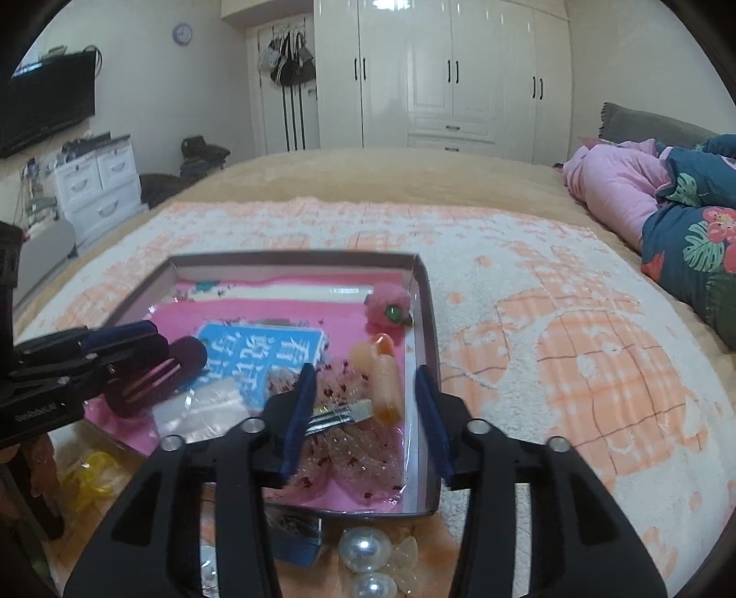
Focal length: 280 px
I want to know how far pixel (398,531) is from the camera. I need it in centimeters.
9.9 centimeters.
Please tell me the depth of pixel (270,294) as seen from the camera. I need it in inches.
11.0 inches.
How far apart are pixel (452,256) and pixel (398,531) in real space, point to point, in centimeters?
29.2 centimeters.
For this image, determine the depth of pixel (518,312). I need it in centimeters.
24.2 centimeters.
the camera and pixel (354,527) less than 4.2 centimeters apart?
No.
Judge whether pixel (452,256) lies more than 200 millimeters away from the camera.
Yes.
